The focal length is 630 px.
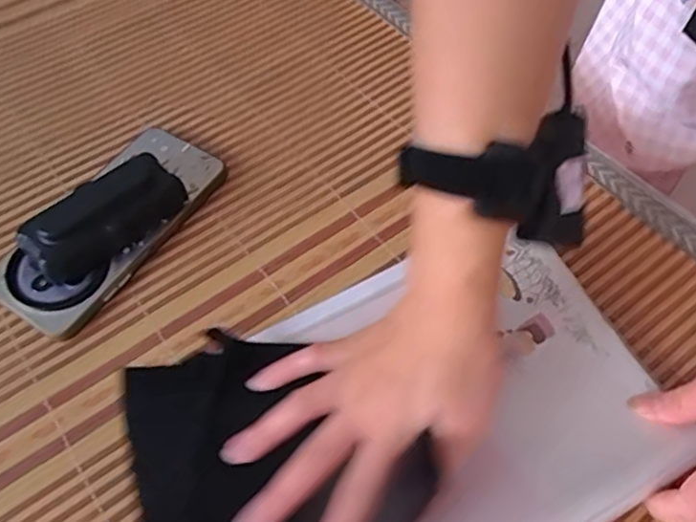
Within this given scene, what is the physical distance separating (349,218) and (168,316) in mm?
142

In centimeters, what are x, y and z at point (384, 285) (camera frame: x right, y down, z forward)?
(2.3, 1.5, 39.6)

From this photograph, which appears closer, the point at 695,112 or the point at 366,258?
the point at 366,258

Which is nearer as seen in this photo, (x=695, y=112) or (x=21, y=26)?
(x=695, y=112)

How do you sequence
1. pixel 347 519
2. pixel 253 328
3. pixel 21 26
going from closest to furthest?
pixel 347 519 < pixel 253 328 < pixel 21 26

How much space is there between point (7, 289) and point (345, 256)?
8.91 inches

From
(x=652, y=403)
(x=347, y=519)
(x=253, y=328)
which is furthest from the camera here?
(x=253, y=328)

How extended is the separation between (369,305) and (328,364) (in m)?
0.059

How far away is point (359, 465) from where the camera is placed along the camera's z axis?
0.309m

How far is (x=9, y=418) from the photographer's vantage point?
1.260ft

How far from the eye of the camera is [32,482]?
0.360m

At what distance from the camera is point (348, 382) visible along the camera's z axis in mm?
328

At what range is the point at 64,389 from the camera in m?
0.391

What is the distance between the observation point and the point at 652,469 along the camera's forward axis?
1.089 feet

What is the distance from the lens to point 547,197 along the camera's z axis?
31.2cm

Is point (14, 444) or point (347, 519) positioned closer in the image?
point (347, 519)

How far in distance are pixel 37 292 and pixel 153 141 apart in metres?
0.144

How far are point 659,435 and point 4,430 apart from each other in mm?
379

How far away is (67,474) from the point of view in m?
0.363

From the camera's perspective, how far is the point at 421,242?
1.011 ft

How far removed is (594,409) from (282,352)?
7.11 inches

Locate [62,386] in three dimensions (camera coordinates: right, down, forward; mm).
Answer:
(-178, 78, 393)

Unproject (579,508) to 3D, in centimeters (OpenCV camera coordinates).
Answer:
(11.6, 12.4, 31.6)
